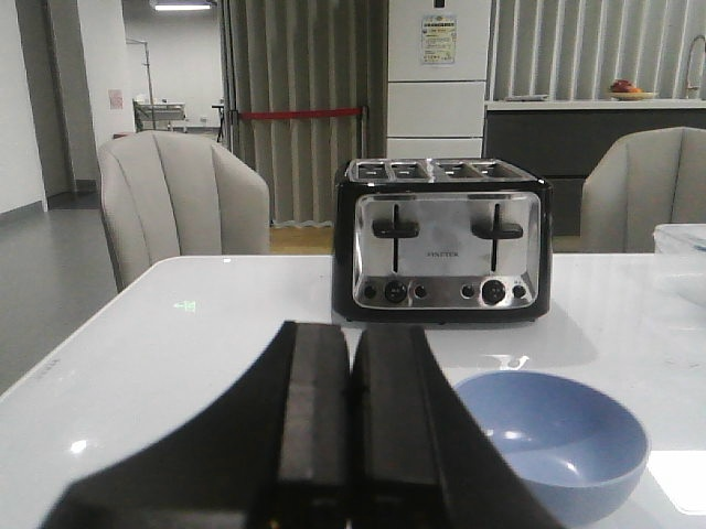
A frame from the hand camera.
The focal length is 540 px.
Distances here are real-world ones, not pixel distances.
The vector from pixel column 145, row 171 to pixel column 431, row 196 has a length of 112 centimeters.
Seen from the camera, pixel column 40, row 510 lies at a depth of 37 centimeters.
The image puts pixel column 249, row 309 at a depth of 71 centimeters.
Looking at pixel column 145, row 171 and pixel column 513, row 231, what sits nearer the lens is pixel column 513, row 231.
The distance from the camera to pixel column 463, row 214 comes out to 62 centimeters.
The distance from the camera to pixel column 431, row 196 comes out to 61 centimeters.
The distance from the camera to pixel column 342, row 320 comes out to 67 centimeters.
In the real scene, pixel column 342, row 320 and pixel column 249, row 309 are separated by 13 centimeters, point to point.
